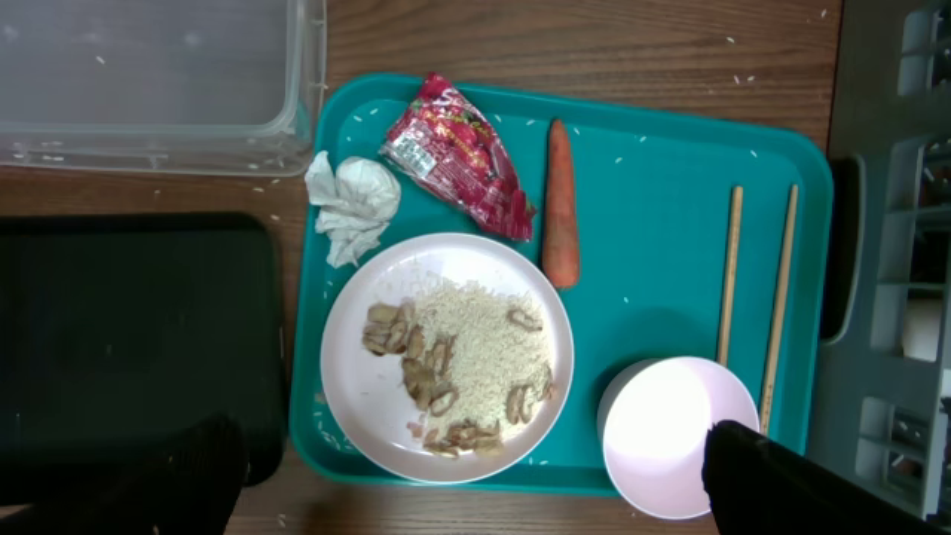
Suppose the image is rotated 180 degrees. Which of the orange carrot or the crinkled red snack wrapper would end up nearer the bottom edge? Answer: the crinkled red snack wrapper
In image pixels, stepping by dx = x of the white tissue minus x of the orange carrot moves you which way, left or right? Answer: left
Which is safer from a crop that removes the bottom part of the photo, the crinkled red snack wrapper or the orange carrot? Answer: the crinkled red snack wrapper
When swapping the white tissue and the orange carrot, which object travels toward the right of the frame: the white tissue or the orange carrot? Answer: the white tissue
